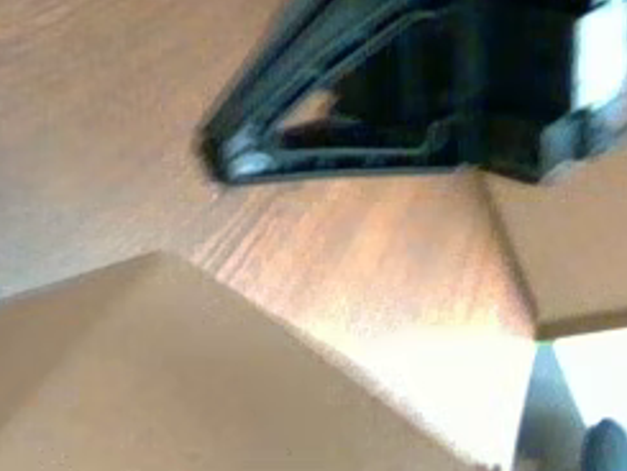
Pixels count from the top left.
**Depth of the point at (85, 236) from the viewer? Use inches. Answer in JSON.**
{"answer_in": 15.4}

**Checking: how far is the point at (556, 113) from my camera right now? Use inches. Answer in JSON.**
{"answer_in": 9.4}

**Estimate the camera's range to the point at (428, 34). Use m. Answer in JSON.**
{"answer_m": 0.235}

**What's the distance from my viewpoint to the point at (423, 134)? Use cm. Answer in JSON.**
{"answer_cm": 24.5}

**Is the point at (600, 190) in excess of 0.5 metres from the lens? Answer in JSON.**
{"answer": true}

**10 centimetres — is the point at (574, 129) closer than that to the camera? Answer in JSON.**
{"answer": false}

